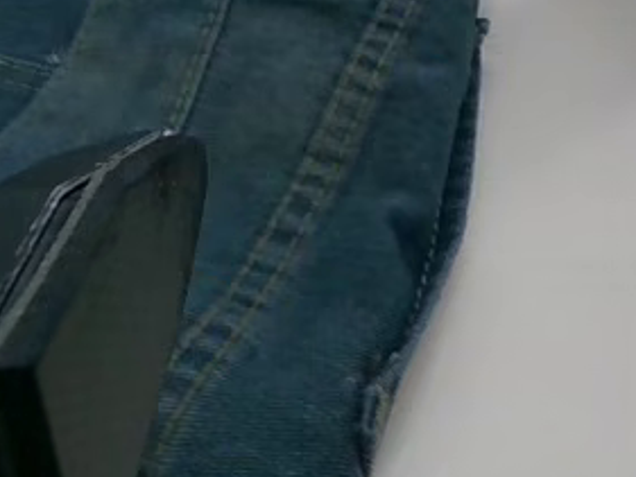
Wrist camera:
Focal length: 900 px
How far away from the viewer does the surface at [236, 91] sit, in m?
The depth is 0.258 meters.

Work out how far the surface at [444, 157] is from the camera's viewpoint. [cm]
Close to 24.3 centimeters.

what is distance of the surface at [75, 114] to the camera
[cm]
25.4 centimeters from the camera.

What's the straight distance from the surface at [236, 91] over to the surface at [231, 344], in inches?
They're about 3.2 inches apart.

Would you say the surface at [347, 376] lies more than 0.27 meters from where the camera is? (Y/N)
N

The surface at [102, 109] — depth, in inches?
Somewhere near 10.0 inches.

